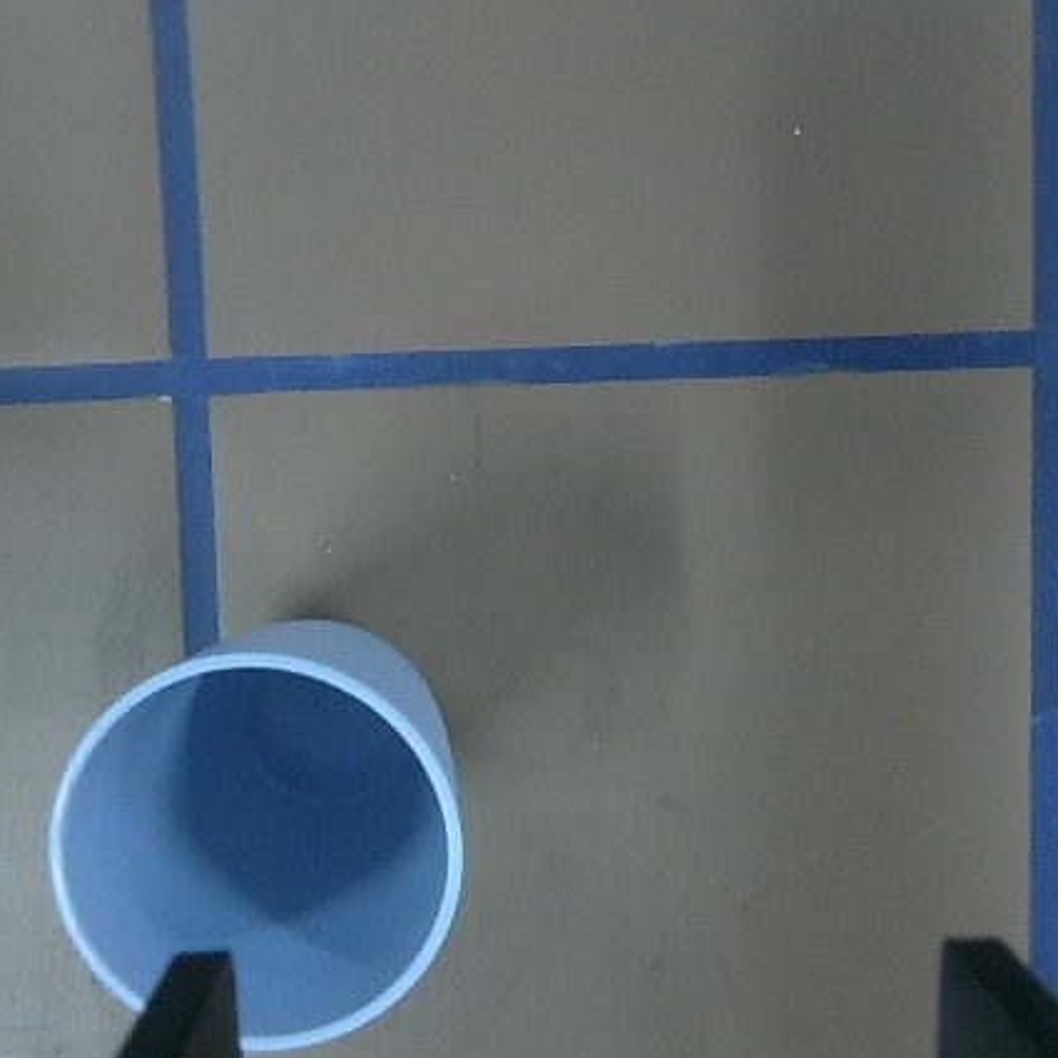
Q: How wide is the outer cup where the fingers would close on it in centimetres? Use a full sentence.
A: The breadth of the outer cup is about 7.9 centimeters.
